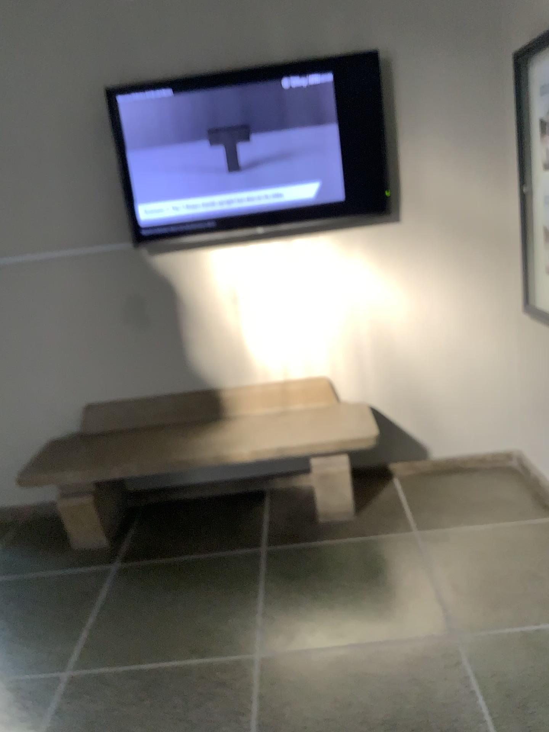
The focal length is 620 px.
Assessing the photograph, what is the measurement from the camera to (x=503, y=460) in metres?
3.32

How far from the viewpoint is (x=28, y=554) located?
3090 millimetres

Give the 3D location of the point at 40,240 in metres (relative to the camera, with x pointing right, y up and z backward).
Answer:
(-1.20, 0.63, -3.13)

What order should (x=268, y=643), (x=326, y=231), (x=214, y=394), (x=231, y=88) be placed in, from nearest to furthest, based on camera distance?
(x=268, y=643) < (x=231, y=88) < (x=326, y=231) < (x=214, y=394)

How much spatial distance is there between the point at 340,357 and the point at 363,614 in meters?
1.36

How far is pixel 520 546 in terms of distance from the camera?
2.60 metres

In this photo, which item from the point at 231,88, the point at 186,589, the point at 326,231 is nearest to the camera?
the point at 186,589

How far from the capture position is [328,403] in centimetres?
326

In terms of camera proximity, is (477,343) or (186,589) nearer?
(186,589)

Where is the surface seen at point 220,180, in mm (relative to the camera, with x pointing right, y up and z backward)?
(-265, 878, -2947)

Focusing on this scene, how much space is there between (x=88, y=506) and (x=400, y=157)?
2.36m

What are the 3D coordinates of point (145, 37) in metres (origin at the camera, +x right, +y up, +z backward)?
(-0.60, 1.52, -2.87)

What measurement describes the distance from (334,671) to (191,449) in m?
1.22

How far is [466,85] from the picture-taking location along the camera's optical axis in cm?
289

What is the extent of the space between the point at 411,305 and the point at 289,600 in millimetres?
1581

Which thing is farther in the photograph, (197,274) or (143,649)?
(197,274)

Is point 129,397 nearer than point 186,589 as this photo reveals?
No

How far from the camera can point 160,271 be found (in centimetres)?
316

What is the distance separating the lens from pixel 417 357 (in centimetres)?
325

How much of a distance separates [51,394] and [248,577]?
59.4 inches

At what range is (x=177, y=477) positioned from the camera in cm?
284

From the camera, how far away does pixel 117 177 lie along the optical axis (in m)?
3.02

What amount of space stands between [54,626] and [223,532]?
0.86 metres
